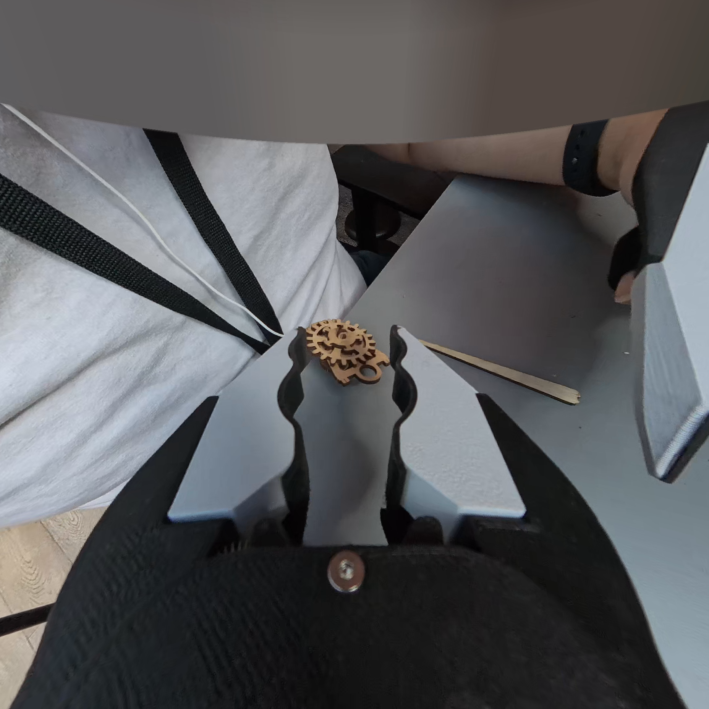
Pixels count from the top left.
- How far does the camera sit from the gear assembly near (342, 349), in centimetres?
- The depth is 19.2 centimetres.
- How far does the camera sit from point (154, 513), in centimetres?
- The depth is 6.2 centimetres.
- How far does the camera sit from point (118, 169), in centimetres?
- The depth is 13.6 centimetres.
- How far does the camera sit from point (389, 517), in centimetres?
- The depth is 15.7 centimetres.
- How far does the camera sit from point (639, 460), in centimetres?
- The depth is 15.3 centimetres.
